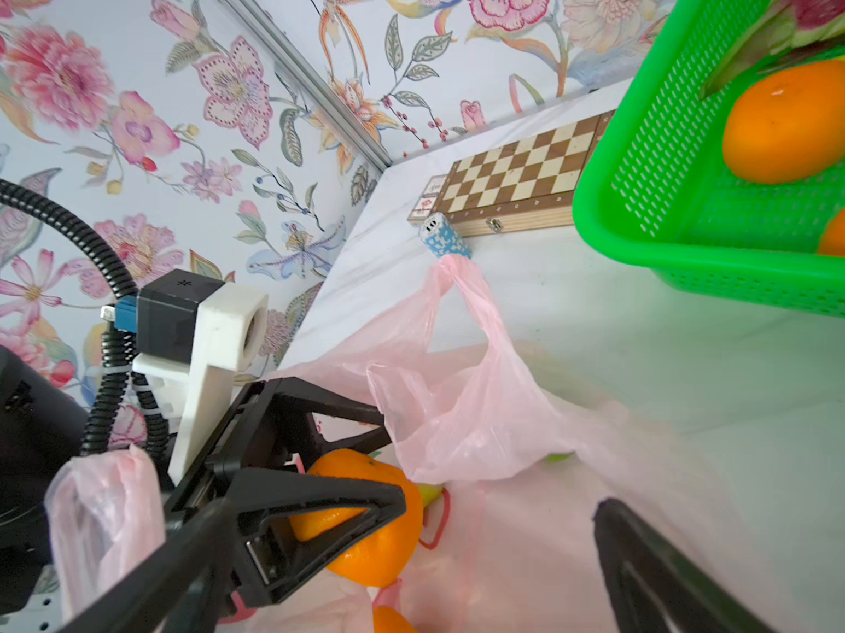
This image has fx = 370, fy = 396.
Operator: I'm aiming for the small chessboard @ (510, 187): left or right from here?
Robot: right
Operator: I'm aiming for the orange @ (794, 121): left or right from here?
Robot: right
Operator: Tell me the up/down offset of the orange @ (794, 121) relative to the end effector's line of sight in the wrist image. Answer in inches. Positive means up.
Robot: +3.3
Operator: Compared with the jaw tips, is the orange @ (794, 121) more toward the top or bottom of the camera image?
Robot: top
